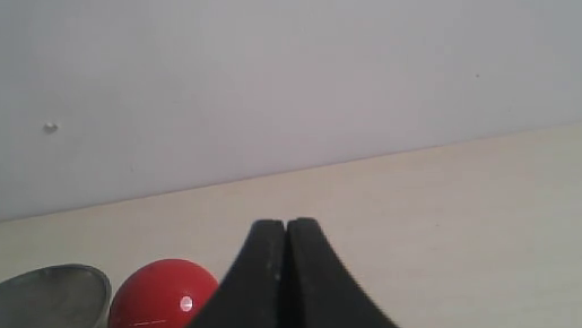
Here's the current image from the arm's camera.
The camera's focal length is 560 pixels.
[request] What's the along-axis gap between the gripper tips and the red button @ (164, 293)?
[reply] Approximately 24.0 cm.
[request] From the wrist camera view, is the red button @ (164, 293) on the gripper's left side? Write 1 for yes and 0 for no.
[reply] 1
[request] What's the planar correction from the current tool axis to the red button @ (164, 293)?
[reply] Left 8.4 cm / down 20.1 cm.
